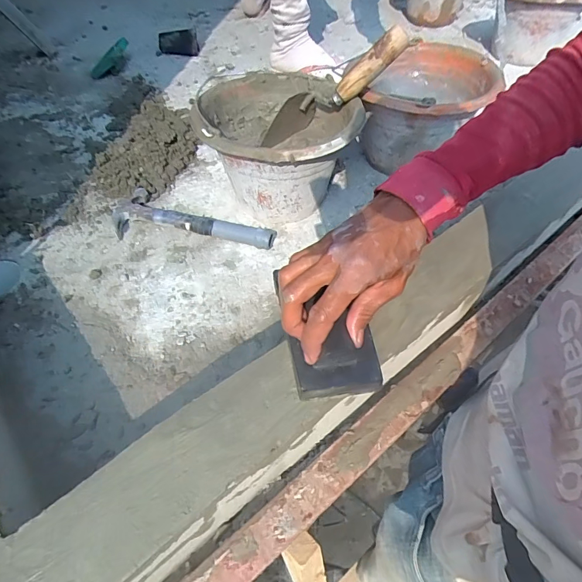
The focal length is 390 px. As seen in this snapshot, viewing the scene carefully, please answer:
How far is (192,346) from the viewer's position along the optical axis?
0.499 m

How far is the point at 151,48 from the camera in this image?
1.131m

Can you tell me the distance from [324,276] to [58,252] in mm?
487

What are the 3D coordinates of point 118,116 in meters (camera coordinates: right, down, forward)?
(-0.391, -0.395, 0.881)

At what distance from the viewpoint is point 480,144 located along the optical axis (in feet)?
1.098

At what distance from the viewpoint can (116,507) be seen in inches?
10.97

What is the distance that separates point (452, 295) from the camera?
41.4 cm

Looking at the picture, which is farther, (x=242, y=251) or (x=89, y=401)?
(x=242, y=251)

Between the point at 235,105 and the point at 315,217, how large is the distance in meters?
0.232

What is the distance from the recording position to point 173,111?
2.975 feet

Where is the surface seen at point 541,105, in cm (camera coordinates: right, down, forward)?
(21.4, -15.9, 33.3)

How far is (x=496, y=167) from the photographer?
338mm

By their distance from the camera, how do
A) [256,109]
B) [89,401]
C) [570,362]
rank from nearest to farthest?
[570,362] → [89,401] → [256,109]

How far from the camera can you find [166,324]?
52.5 cm

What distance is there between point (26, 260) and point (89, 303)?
14.5 cm

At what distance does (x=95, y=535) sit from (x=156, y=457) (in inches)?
2.34

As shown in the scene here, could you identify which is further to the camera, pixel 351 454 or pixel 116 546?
pixel 351 454

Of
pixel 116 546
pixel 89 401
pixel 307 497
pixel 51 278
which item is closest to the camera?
pixel 116 546

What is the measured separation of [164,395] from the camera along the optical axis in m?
0.455

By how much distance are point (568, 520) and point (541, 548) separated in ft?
0.132

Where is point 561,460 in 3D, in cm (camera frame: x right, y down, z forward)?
(18.3, 11.5, 26.3)

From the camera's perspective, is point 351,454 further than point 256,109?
No

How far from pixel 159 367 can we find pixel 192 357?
0.042m
